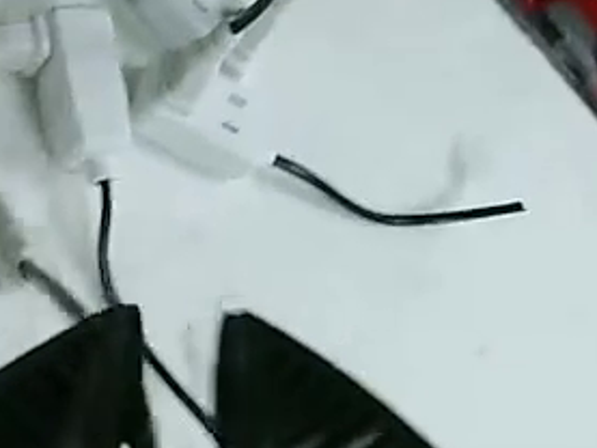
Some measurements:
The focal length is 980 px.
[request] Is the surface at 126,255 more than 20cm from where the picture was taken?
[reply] yes
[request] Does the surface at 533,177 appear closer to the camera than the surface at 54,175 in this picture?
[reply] no
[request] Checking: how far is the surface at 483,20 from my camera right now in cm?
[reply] ~53.2cm
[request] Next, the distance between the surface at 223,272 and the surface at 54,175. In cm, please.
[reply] ~7.2cm
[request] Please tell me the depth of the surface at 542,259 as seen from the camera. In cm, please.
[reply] ~48.8cm
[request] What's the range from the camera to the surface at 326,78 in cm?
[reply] ~42.6cm
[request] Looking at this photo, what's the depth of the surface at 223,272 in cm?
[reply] ~35.2cm
